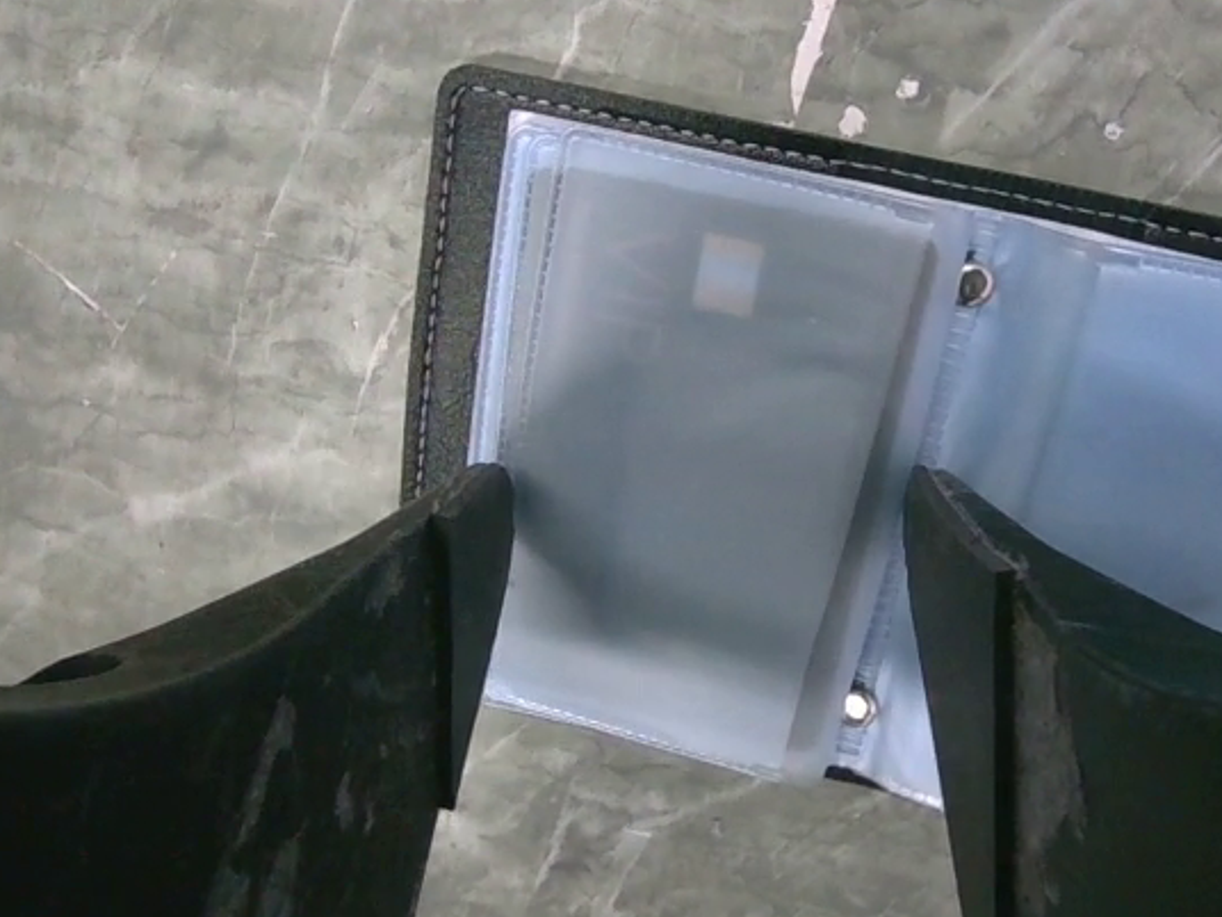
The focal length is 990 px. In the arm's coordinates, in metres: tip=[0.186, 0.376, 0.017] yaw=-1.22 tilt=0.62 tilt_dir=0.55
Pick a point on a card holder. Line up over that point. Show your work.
Card holder: at (751, 313)
Where the gripper would land: (709, 491)
Error right in the image ≈ 0.006 m
Error up in the image ≈ 0.029 m
Image right, in the arm's axes = (cos(yaw), sin(yaw)) = (cos(-1.22), sin(-1.22)) = (0.344, -0.939)
Image up, in the arm's axes = (-sin(yaw), cos(yaw)) = (0.939, 0.344)
Move = error right * image right + error up * image up = 0.006 * (0.344, -0.939) + 0.029 * (0.939, 0.344) = (0.029, 0.004) m
Target = tip + move = (0.186, 0.376) + (0.029, 0.004) = (0.215, 0.380) m
Distance to move = sqrt(0.029^2 + 0.004^2) = 0.029 m
Lined up already (within 0.02 m)? 0.029 >= 0.02, so no
